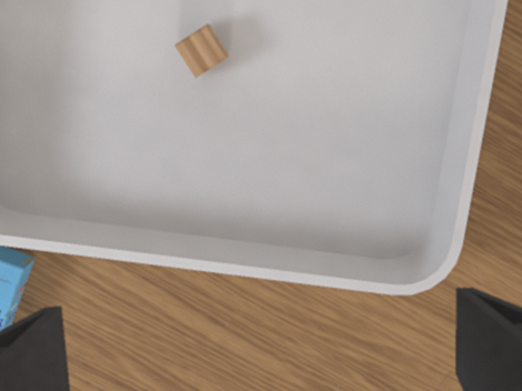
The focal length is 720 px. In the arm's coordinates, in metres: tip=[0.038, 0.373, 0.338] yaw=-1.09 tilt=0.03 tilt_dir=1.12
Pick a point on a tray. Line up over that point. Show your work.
Tray: pixel (248, 141)
Spot straight below the gripper: (260, 115)
Gap right in the picture: about -0.007 m
Gap up in the picture: about -0.014 m
Picture right, in the arm's axes = (cos(yaw), sin(yaw)) = (cos(-1.09), sin(-1.09)) = (0.462, -0.887)
Picture up, in the arm's axes = (-sin(yaw), cos(yaw)) = (0.887, 0.462)
Move = gap right * picture right + gap up * picture up = -0.007 * (0.462, -0.887) + (-0.014) * (0.887, 0.462) = (-0.016, 0.000) m
Target = tip + move = (0.038, 0.373) + (-0.016, 0.000) = (0.022, 0.373) m
Length of the move = sqrt((-0.016)^2 + 0.000^2) = 0.016 m
Already lined up (within 0.02 m)? 0.016 < 0.02, so yes
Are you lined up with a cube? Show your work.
Cube: pixel (202, 50)
Spot straight below the gripper: (260, 115)
Gap right in the picture: about -0.029 m
Gap up in the picture: about 0.039 m
Picture right, in the arm's axes = (cos(yaw), sin(yaw)) = (cos(-1.09), sin(-1.09)) = (0.462, -0.887)
Picture up, in the arm's axes = (-sin(yaw), cos(yaw)) = (0.887, 0.462)
Move = gap right * picture right + gap up * picture up = -0.029 * (0.462, -0.887) + 0.039 * (0.887, 0.462) = (0.021, 0.044) m
Target = tip + move = (0.038, 0.373) + (0.021, 0.044) = (0.059, 0.417) m
Length of the move = sqrt(0.021^2 + 0.044^2) = 0.049 m
Lined up (within 0.02 m)? 0.049 >= 0.02, so no
